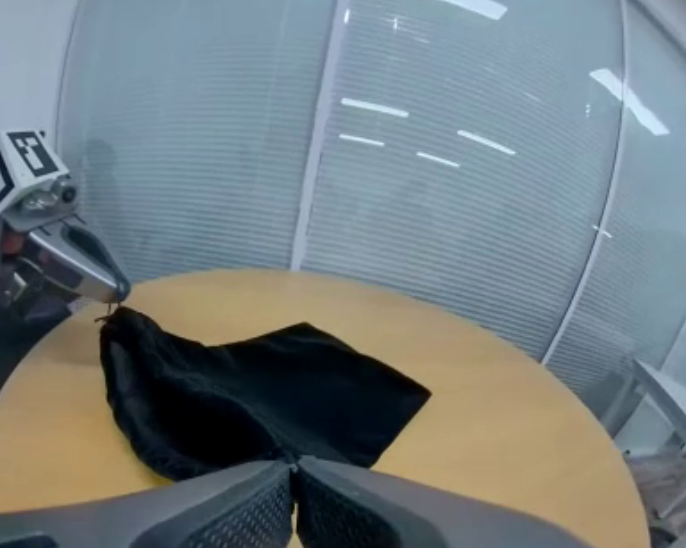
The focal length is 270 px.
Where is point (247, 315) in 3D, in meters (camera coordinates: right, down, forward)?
(-0.171, 0.071, 0.460)

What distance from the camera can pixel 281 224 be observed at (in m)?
0.870

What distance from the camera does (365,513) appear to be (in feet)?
0.190

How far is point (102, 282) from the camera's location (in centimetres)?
18.5

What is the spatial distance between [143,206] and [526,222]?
1.345m

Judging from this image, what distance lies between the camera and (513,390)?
0.432 metres

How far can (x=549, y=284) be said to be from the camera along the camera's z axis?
933mm

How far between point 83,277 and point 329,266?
0.756 m

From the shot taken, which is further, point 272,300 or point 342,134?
point 342,134

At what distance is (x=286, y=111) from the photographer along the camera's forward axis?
2.572ft

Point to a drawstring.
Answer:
(104, 313)

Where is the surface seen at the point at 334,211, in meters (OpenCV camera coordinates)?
(-0.023, -0.198, 0.863)

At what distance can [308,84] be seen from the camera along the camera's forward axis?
767mm

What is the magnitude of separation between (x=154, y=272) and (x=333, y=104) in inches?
33.87

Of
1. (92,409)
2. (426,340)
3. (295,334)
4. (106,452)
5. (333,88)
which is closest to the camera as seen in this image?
(106,452)

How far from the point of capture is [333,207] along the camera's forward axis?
0.861 m

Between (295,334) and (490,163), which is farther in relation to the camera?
(490,163)

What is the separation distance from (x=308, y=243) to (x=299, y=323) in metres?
0.472
